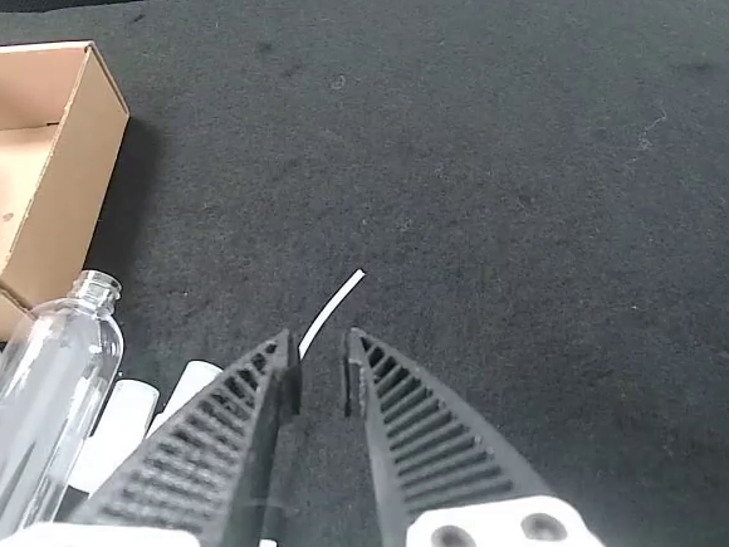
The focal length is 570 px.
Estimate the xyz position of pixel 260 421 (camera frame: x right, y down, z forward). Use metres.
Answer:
(-0.020, 0.028, 0.107)

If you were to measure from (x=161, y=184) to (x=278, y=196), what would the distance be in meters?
0.061

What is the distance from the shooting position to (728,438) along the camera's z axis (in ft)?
0.652

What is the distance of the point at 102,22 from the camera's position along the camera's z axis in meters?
0.358

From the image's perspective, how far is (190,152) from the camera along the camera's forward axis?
29.2 cm

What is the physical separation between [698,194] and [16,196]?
0.319 metres

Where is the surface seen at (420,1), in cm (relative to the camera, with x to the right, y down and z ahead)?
(3.3, -16.2, 34.2)

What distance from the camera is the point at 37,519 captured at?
18.9 cm

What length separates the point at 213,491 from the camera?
0.089 meters

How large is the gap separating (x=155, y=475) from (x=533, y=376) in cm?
15.8

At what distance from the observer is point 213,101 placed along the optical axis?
1.020ft

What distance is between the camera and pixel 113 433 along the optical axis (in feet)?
0.667

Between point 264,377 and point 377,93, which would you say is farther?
point 377,93

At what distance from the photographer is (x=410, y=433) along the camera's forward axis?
0.104m

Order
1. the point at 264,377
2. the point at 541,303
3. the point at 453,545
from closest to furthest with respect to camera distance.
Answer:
1. the point at 453,545
2. the point at 264,377
3. the point at 541,303

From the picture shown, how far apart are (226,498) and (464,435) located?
0.042 meters

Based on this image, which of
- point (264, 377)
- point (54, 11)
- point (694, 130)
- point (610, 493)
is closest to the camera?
point (264, 377)

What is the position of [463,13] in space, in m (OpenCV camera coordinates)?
(0.057, -0.151, 0.333)

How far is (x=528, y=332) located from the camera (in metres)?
0.225

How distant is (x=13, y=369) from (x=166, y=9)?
0.254 meters

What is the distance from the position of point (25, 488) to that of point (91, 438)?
0.082 ft

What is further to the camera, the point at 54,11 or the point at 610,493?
the point at 54,11

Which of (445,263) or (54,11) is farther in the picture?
(54,11)
